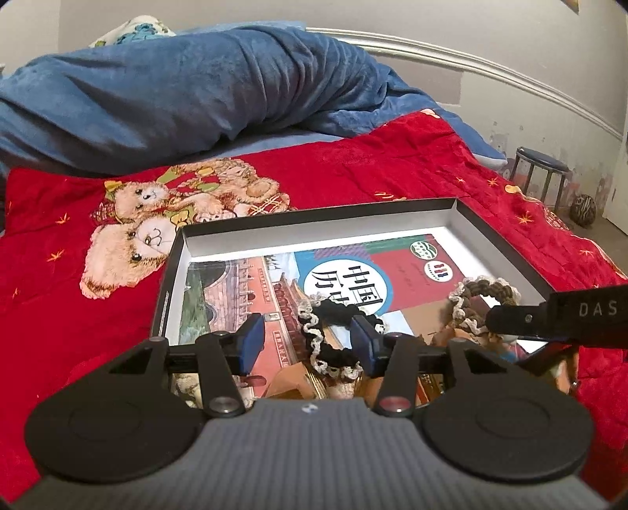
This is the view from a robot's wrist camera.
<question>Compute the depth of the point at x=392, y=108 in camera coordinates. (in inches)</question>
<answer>about 28.9 in</answer>
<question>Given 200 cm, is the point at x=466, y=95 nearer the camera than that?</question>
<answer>yes</answer>
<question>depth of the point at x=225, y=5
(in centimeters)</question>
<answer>about 79.2 cm</answer>
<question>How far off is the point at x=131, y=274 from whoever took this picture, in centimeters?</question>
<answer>about 26.8 cm</answer>
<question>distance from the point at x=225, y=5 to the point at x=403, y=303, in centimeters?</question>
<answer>about 119.7 cm</answer>
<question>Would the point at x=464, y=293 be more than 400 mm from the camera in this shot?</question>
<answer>no</answer>
